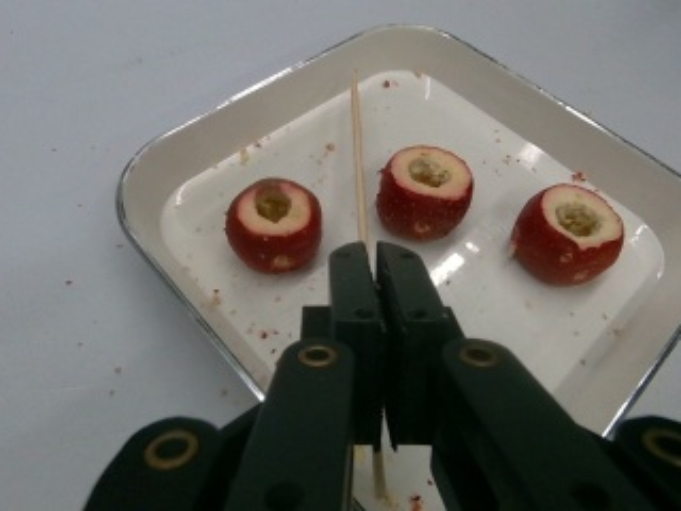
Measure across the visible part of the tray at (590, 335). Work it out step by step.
True size ≈ 15.2 cm
Opposite edges: (200, 117), (639, 391)
Size in pixels = √((639 − 200)² + (391 − 117)²) = 517 px
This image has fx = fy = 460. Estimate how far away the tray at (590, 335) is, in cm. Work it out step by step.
Depth = focal length × true size ÷ size in pixels = 460 × 15.2 ÷ 517 = 13.5 cm
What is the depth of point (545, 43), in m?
0.224
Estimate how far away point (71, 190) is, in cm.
16.2
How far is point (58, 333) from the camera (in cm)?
13.4
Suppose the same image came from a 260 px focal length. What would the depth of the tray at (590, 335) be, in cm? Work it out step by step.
Depth = focal length × true size ÷ size in pixels = 260 × 15.2 ÷ 517 = 7.6 cm
